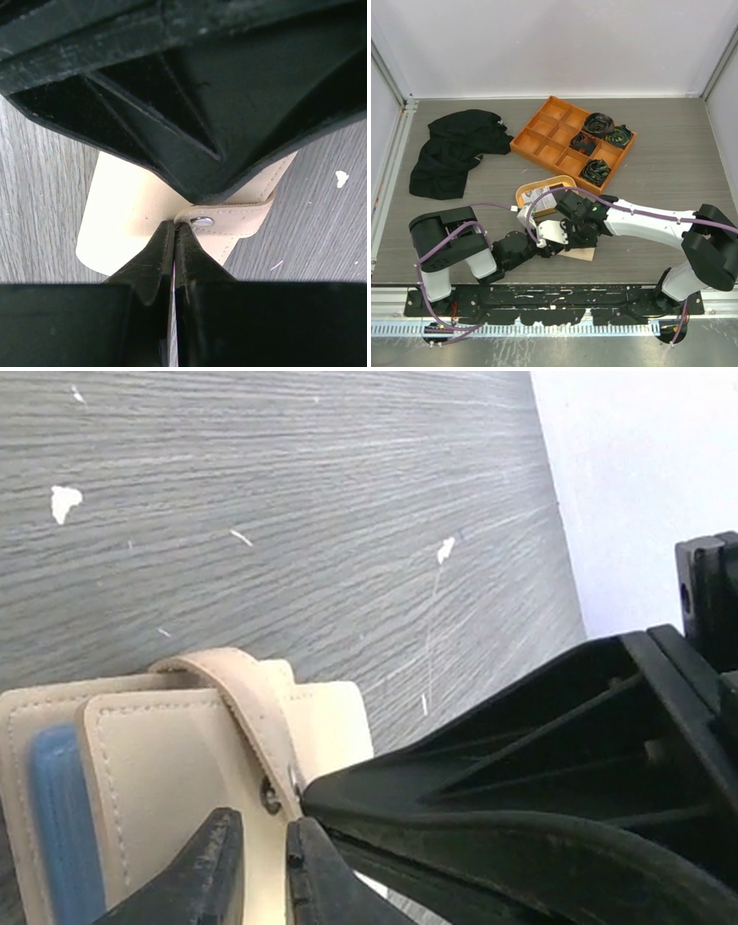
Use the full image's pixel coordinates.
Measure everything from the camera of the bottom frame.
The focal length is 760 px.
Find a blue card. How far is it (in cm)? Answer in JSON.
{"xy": [62, 825], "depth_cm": 13.7}
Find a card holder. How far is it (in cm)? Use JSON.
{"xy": [144, 773], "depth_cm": 14.0}
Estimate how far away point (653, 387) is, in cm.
54.5
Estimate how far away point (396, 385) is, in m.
0.331
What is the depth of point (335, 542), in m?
0.262
